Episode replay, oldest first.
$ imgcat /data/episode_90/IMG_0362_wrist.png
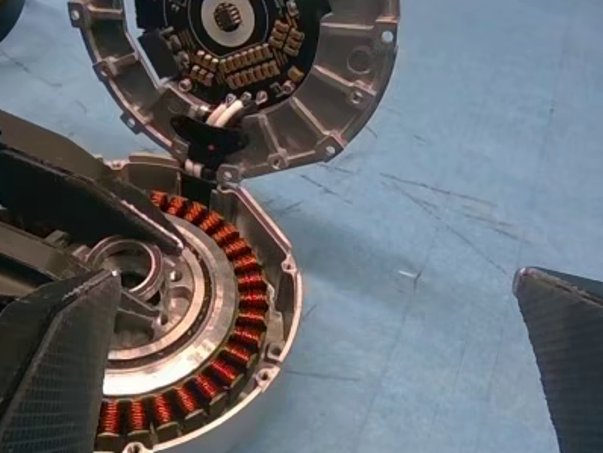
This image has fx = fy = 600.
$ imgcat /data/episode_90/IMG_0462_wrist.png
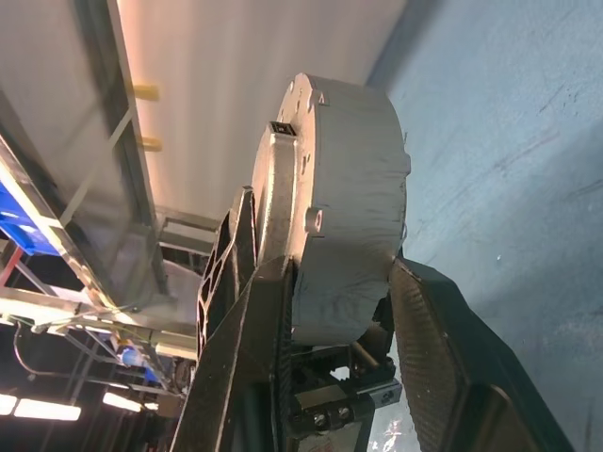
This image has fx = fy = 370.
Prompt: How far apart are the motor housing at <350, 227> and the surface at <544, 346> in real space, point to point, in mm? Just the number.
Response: 133

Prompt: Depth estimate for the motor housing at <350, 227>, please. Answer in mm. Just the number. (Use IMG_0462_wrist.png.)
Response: 88

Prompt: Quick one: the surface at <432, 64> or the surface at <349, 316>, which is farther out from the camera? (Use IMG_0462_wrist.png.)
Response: surface at <432, 64>

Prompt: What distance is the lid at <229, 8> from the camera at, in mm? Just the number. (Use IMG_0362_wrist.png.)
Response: 159

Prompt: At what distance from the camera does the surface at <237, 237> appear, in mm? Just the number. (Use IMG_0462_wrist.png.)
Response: 116

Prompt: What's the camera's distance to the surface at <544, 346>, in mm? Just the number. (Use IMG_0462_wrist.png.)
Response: 162

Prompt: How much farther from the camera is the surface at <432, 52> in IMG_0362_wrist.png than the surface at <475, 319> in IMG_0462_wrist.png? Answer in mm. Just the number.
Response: 259

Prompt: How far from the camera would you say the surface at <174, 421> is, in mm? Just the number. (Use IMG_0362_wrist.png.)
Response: 145

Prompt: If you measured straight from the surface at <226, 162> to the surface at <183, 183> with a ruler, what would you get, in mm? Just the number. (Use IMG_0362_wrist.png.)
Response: 17

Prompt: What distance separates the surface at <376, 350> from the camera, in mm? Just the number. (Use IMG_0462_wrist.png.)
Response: 154

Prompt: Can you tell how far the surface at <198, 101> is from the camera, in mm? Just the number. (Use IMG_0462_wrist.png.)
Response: 711

